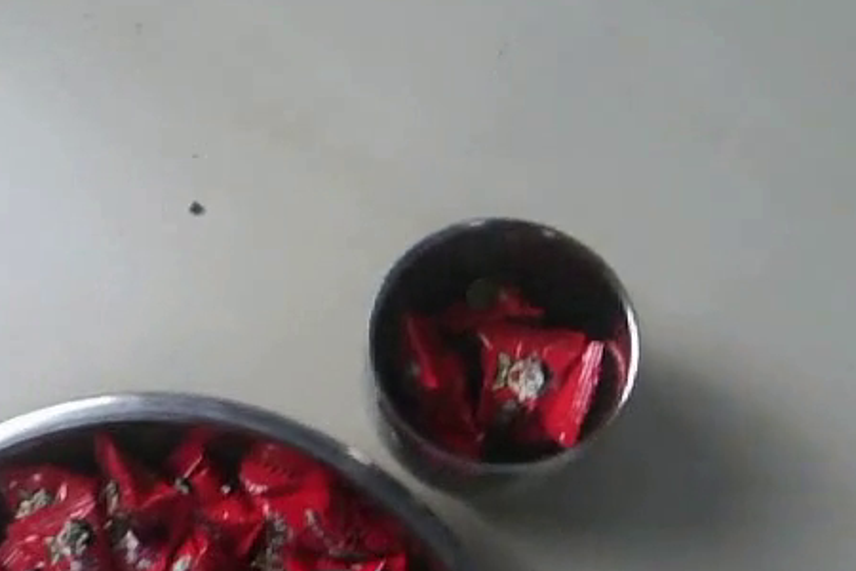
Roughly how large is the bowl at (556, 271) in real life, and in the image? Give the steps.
Physical span ~ 6.5 cm
Opposite edges: (369, 355), (638, 355)
Apparent span = 638 - 369 = 269 px
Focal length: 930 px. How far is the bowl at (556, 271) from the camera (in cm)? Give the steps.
Depth = focal length * physical span / apparent span = 930 * 6.5 / 269 = 22.5 cm
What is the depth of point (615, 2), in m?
0.327
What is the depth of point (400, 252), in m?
0.320
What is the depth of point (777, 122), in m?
0.311
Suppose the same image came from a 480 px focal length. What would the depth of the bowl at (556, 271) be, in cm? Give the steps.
Depth = focal length * physical span / apparent span = 480 * 6.5 / 269 = 11.6 cm
